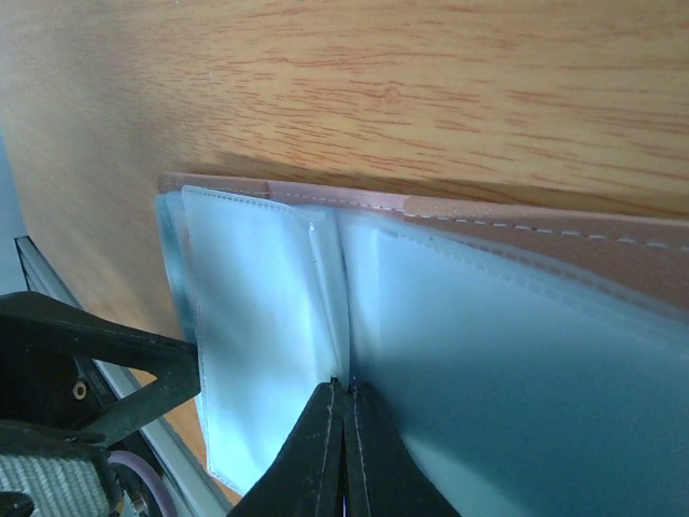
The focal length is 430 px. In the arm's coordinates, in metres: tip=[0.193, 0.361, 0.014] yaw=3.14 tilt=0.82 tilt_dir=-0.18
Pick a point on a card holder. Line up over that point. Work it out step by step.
Card holder: pixel (258, 323)
Where the gripper would land: (357, 397)
Gap right in the image: about -0.024 m
Gap up in the image: about 0.013 m
Image right, in the arm's axes = (cos(yaw), sin(yaw)) = (cos(3.14), sin(3.14)) = (-1.000, 0.002)
Image up, in the arm's axes = (-sin(yaw), cos(yaw)) = (-0.002, -1.000)
Move = gap right * image right + gap up * image up = -0.024 * (-1.000, 0.002) + 0.013 * (-0.002, -1.000) = (0.024, -0.013) m
New position = tip + move = (0.193, 0.361) + (0.024, -0.013) = (0.217, 0.348) m
Distance to move = sqrt(0.024^2 + (-0.013)^2) = 0.027 m
Lined up before moving (within 0.02 m)? 0.027 >= 0.02, so no
